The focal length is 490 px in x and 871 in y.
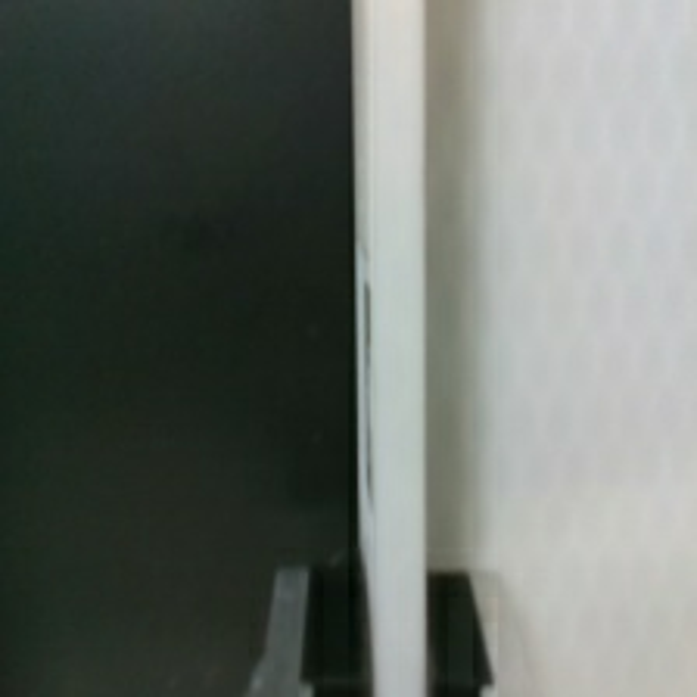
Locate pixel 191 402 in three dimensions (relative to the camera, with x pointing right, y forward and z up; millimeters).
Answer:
(-38, 114, -8)

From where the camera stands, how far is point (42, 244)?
110 mm

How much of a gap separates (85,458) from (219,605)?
0.120 feet

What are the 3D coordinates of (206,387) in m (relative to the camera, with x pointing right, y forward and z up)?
(-0.034, 0.114, -0.006)

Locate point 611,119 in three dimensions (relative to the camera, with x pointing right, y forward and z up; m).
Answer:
(0.057, 0.109, 0.028)

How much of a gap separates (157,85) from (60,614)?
74 mm

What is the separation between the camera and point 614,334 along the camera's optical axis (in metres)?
0.113

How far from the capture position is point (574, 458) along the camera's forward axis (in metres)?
0.115

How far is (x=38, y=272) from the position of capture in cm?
11.1

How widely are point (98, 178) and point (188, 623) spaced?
6.2 cm

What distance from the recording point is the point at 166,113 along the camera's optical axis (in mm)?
109

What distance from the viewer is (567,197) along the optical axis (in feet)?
0.362

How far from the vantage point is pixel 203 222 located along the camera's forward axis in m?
0.111

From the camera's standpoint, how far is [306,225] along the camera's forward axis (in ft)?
0.365

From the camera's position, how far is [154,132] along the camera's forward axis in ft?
0.358

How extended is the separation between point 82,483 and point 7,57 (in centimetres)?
5.6

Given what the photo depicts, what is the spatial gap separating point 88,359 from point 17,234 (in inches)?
0.85

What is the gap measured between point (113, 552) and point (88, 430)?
0.057ft
